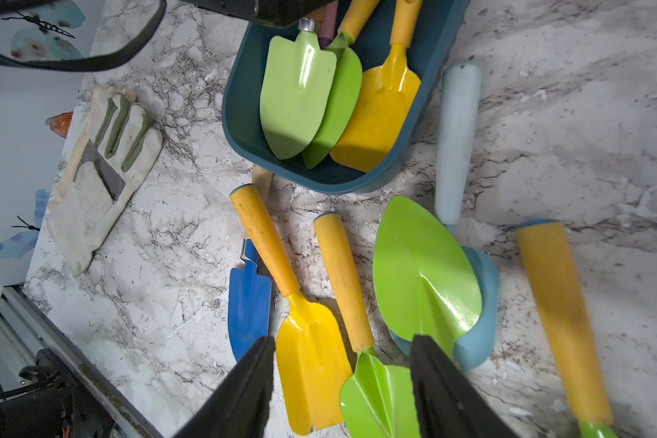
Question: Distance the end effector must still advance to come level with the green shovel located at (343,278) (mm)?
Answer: 93 mm

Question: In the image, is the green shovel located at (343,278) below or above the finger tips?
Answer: above

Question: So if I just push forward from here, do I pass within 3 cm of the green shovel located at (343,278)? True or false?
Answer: false

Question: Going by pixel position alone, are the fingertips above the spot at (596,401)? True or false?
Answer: true

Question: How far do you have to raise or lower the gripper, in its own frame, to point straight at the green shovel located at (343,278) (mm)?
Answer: down: 46 mm

